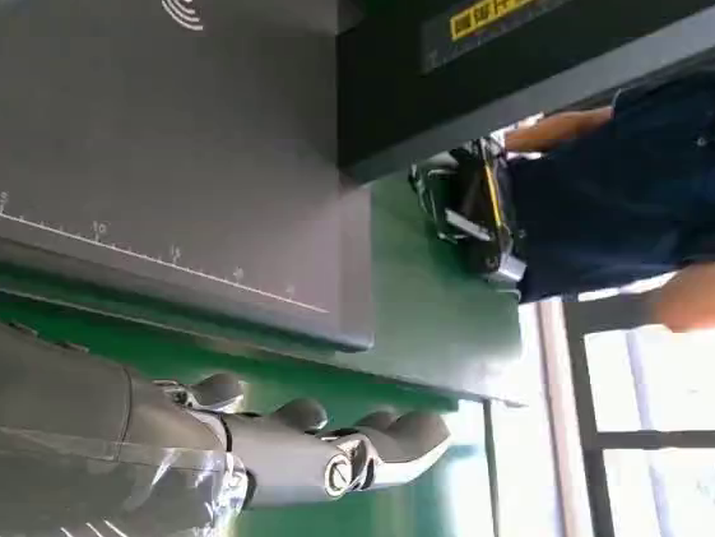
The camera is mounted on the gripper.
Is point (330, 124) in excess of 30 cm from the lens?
yep
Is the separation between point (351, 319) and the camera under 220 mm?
nope
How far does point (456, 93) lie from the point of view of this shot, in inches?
17.0 in
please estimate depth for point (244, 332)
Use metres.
0.382 m
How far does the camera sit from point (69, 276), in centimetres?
27.1 cm
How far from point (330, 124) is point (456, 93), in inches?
4.9 in
